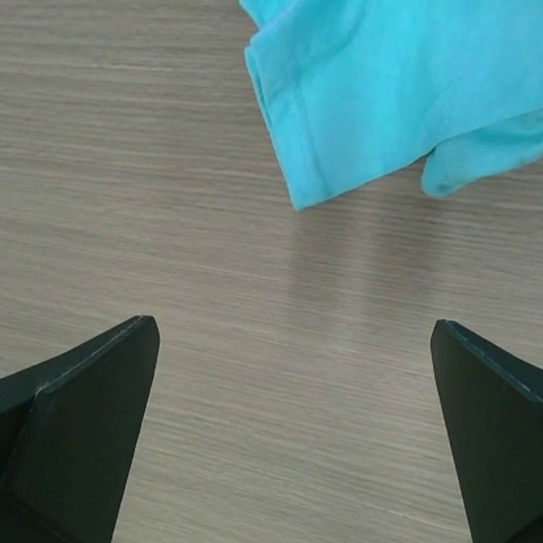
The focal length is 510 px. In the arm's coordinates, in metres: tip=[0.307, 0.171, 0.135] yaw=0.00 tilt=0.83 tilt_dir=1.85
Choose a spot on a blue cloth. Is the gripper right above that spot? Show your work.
Blue cloth: pixel (469, 60)
Where the gripper would land: (361, 284)
Error right in the image ≈ 0.049 m
Error up in the image ≈ 0.100 m
Image right, in the arm's axes = (cos(yaw), sin(yaw)) = (cos(0.00), sin(0.00)) = (1.000, 0.000)
Image up, in the arm's axes = (-sin(yaw), cos(yaw)) = (0.000, 1.000)
Move = error right × image right + error up × image up = 0.049 × (1.000, 0.000) + 0.100 × (0.000, 1.000) = (0.049, 0.100) m
Goal = tip + move = (0.307, 0.171) + (0.049, 0.100) = (0.356, 0.271) m
Distance to move = √(0.049² + 0.100²) = 0.111 m
Lined up (within 0.02 m)? 0.111 ≥ 0.02, so no
